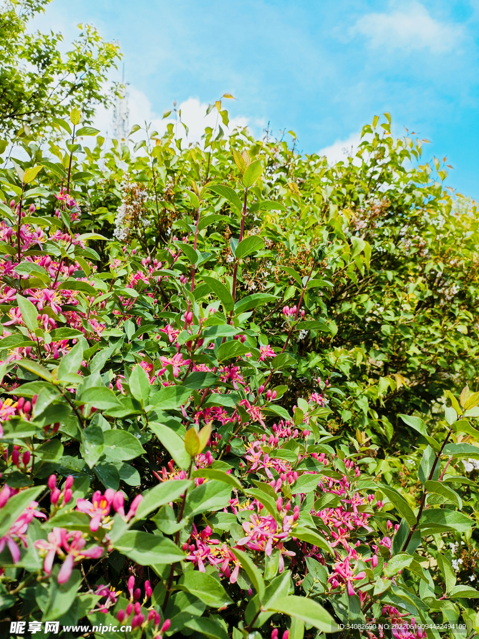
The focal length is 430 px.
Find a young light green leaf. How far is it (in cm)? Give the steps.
Pixel: (305, 612)
Opposite edges: (273, 599), (337, 626)
Size in the image = √((337 - 273)² + (626 - 599)²) = 69 px
Physical size ≈ 4.4 cm
Distance = focal length · physical size / size in the image = 430 · 4.4 / 69 = 27.4 cm
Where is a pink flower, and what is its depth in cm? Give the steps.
Pixel: (96, 507)
Opposite edges: (90, 529), (110, 488)
Size in the image = √((110 - 90)² + (529 - 488)²) = 46 px
Physical size ≈ 2.9 cm
Distance = focal length · physical size / size in the image = 430 · 2.9 / 46 = 27.1 cm
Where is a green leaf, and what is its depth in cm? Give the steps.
Pixel: (148, 548)
Opposite edges: (115, 541), (184, 556)
Size in the image = √((184 - 115)² + (556 - 541)²) = 71 px
Physical size ≈ 4.5 cm
Distance = focal length · physical size / size in the image = 430 · 4.5 / 71 = 27.3 cm
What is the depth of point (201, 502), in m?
0.330
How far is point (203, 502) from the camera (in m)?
0.330
